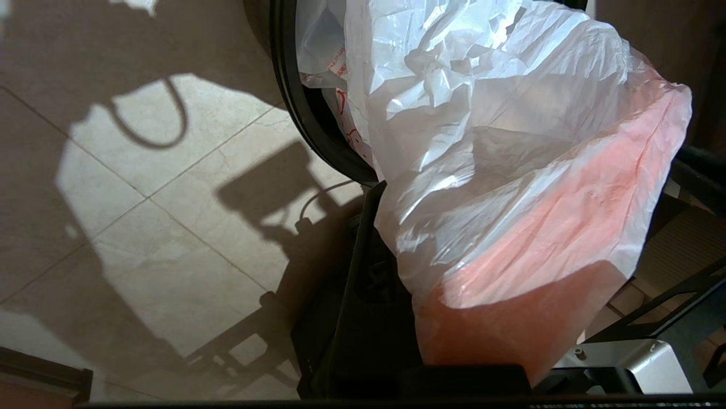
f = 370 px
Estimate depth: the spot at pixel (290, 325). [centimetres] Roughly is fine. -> Roughly 76cm
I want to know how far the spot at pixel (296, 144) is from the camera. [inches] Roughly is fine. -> Roughly 22in
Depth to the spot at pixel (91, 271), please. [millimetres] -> Roughly 516mm
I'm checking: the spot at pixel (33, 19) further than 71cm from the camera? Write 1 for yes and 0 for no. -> 0
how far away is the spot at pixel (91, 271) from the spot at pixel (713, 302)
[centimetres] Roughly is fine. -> Roughly 76cm
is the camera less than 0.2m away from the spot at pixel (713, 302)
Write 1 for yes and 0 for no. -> 0
